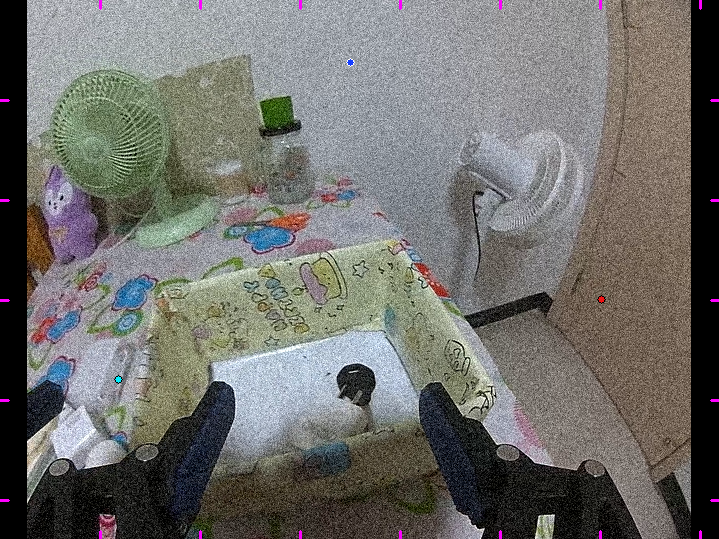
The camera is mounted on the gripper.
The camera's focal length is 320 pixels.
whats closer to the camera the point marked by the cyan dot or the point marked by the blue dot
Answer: The point marked by the cyan dot, I think.
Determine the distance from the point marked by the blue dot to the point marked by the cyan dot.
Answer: Somewhere around 66.6 centimeters.
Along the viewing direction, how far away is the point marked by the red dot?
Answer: Estimated at 94.9 centimeters.
